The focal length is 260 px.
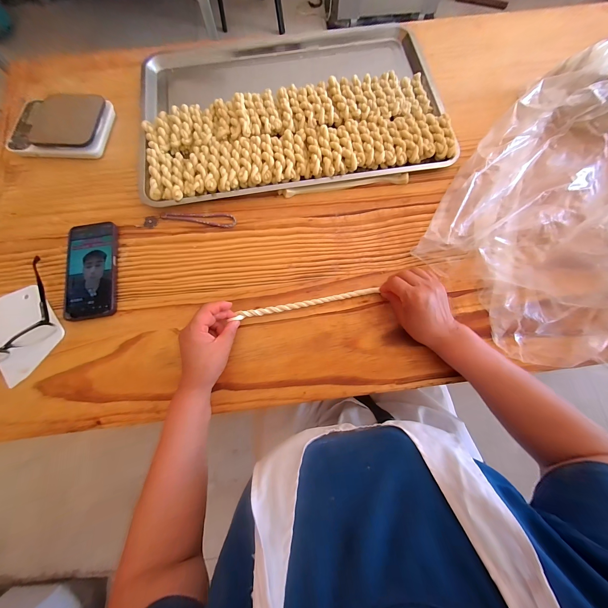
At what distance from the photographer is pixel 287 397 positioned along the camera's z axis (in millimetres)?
367

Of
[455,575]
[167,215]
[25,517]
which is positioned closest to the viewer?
[455,575]

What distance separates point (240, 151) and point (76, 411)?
47.8 centimetres

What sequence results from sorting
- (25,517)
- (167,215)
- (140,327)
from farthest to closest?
(25,517) > (167,215) > (140,327)

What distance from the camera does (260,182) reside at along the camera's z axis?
0.447m

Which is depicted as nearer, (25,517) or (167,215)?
(167,215)

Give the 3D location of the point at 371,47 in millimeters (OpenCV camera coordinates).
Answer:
(138, -525, 523)

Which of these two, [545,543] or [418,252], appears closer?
[545,543]

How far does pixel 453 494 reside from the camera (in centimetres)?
21.4

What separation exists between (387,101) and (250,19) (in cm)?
161.3

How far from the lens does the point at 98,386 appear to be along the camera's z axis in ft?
1.227

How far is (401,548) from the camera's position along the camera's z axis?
0.630ft

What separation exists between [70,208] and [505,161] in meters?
0.746

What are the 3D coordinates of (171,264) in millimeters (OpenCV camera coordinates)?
(-219, -64, 421)

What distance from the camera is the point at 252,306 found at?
39.9 centimetres

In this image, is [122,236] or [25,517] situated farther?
[25,517]

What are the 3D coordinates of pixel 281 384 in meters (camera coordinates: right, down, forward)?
(-0.033, 0.117, 0.372)

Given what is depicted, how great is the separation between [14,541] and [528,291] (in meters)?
1.855

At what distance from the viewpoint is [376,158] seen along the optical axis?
44.2 centimetres

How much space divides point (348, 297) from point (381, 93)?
1.275 feet

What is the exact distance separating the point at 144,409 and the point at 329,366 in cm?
27.2

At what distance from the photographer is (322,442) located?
0.949 feet

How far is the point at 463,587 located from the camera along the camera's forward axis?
166mm
